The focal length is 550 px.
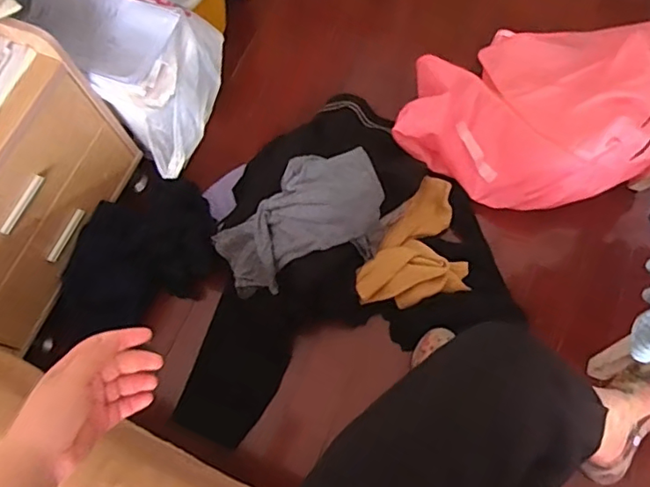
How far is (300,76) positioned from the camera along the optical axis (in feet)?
5.022

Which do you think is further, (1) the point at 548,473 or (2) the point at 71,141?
(2) the point at 71,141

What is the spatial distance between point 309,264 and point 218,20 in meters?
0.737

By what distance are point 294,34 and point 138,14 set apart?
21.06 inches

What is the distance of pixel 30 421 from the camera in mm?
420

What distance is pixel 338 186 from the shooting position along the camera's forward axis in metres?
1.008

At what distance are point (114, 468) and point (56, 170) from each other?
579mm

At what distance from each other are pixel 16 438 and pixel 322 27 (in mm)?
1386

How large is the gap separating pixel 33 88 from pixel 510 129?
92.7 centimetres

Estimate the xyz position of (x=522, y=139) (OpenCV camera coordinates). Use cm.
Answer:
(42.3, -22.4, 116.8)

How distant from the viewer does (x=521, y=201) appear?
3.938 ft

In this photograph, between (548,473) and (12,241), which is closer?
(548,473)

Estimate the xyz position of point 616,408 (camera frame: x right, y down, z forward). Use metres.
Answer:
(0.420, 0.236, 0.785)

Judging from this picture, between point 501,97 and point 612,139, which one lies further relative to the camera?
point 501,97

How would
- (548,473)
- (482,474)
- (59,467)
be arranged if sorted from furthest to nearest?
(548,473) → (482,474) → (59,467)

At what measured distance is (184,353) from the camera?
1.242m

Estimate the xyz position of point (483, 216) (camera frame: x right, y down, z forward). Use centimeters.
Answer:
(41.2, -7.1, 141.6)

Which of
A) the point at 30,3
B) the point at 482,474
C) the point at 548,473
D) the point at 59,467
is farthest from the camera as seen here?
the point at 30,3

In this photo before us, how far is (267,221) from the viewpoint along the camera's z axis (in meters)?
1.058

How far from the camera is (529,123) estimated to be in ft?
3.820

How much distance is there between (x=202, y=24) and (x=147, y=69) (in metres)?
0.174

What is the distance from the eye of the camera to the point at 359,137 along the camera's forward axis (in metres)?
1.279

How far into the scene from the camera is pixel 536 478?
52.8 centimetres
